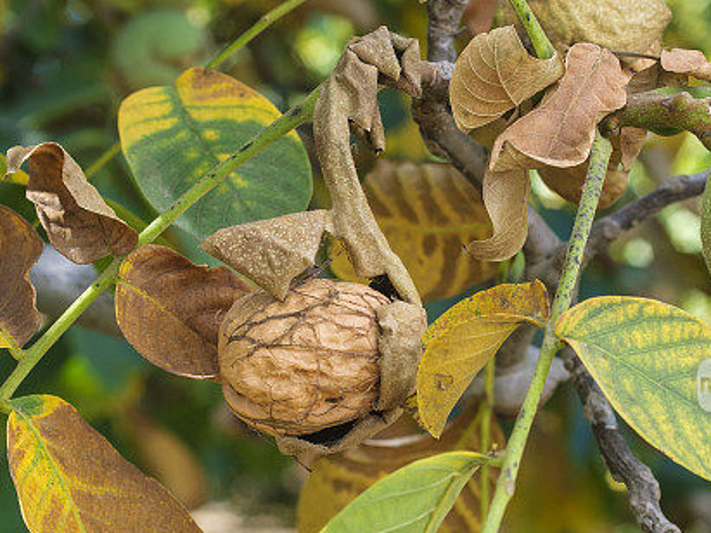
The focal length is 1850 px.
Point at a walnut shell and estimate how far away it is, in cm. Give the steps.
Pixel: (303, 357)
Endpoints: (225, 395), (388, 301)
Span in the image = sqrt((388 - 225)^2 + (395 - 301)^2) = 188 px
Physical span: about 3.8 cm
Distance from the camera = focal length * physical span / span in the image = 1850 * 3.8 / 188 = 37.4 cm
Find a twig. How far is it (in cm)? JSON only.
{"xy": [623, 457], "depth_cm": 40.2}
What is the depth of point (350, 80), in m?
0.387
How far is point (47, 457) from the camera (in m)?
0.385
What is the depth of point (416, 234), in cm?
48.7
